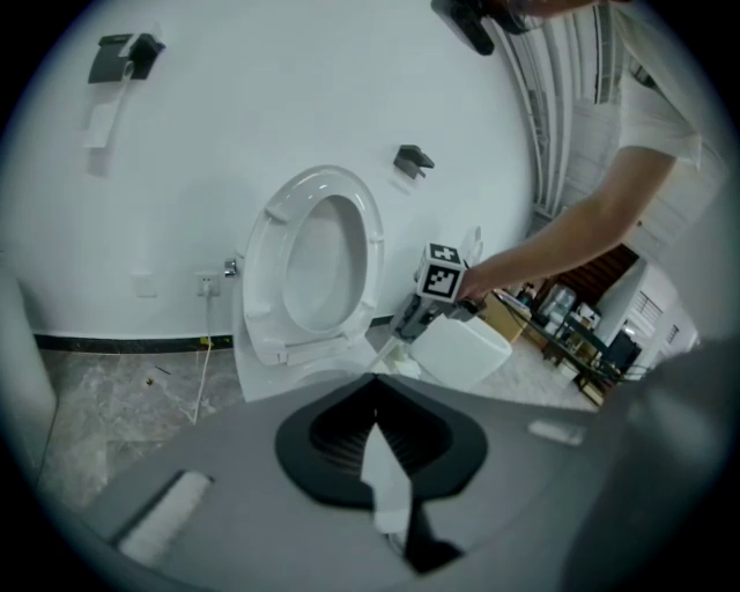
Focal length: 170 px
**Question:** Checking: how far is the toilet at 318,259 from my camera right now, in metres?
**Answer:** 0.419 m

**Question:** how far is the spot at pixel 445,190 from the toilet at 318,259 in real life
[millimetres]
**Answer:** 1040 mm

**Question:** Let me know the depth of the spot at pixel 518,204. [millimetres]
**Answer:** 2100 mm

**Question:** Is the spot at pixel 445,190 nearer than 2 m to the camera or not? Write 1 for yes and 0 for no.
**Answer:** 1

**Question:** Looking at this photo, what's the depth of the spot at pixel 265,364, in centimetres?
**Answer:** 35.1 cm

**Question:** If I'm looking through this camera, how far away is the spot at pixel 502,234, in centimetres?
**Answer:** 222.9 cm

